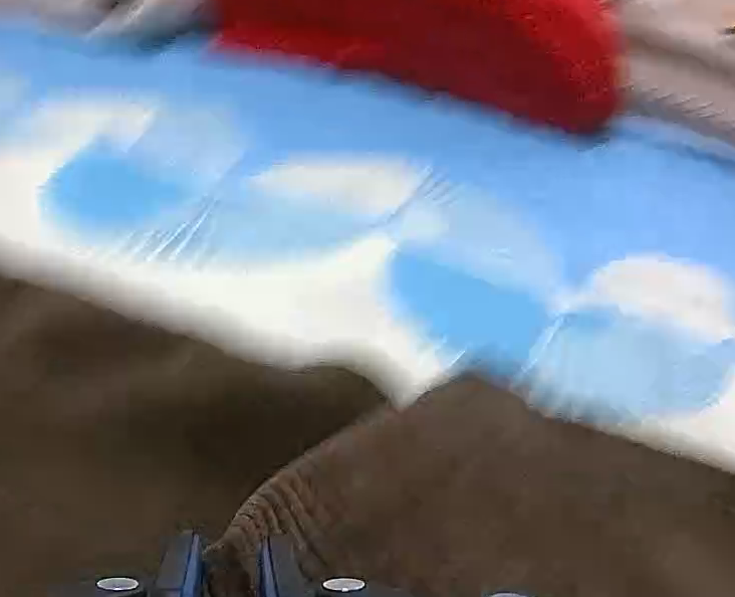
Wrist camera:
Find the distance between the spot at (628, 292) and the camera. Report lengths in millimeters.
roughly 563 mm
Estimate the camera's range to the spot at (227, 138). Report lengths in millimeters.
roughly 719 mm
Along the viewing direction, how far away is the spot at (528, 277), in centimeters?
roughly 55.8 cm
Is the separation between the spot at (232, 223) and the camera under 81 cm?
yes
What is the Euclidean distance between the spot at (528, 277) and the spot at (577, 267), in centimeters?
roughly 5.6 cm
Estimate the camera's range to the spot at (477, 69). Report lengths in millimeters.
roughly 987 mm
